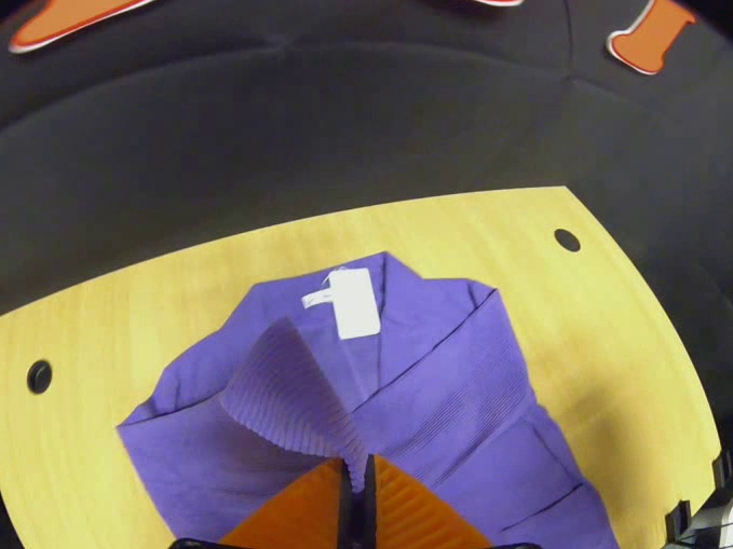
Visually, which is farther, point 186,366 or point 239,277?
point 239,277

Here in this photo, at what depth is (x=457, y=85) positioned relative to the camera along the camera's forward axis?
0.282 m

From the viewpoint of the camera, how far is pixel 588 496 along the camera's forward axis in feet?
0.896

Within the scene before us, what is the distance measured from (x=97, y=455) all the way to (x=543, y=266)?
71.3 centimetres

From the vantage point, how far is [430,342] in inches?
15.76

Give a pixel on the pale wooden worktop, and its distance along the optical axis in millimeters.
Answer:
(95, 448), 284 millimeters

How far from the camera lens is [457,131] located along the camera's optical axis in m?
0.365

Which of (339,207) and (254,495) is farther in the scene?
(339,207)

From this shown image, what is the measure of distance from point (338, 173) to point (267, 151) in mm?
108

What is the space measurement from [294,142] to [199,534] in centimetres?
46.9

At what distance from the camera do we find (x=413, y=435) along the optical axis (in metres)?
0.320

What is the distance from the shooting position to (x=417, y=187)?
1.642 feet

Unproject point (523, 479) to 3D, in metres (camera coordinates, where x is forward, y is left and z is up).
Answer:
(0.290, -0.181, -0.249)

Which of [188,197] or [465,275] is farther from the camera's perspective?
[465,275]

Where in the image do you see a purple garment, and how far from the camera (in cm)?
[442,405], 34.5 cm

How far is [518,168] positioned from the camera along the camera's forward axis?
19.84 inches

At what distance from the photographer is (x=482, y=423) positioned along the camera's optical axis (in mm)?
327

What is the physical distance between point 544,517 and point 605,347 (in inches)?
11.47

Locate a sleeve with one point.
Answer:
(296, 388)

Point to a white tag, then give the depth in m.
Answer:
(355, 302), 0.427 m

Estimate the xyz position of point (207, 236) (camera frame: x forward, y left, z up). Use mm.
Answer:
(446, 220, 67)
